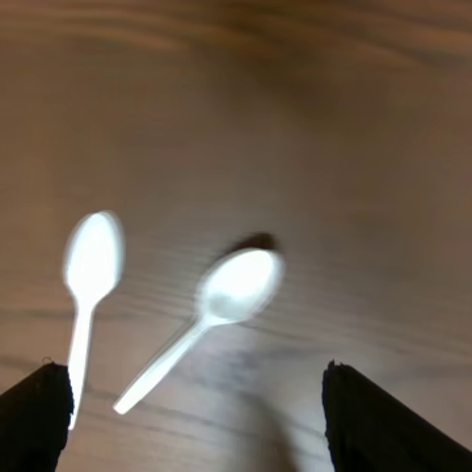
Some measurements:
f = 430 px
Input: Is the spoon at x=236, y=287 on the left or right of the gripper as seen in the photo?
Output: right
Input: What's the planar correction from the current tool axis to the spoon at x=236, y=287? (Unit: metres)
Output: right: 0.03 metres, then down: 0.08 metres
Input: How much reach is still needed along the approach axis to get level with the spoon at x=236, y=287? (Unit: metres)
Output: roughly 0.17 metres
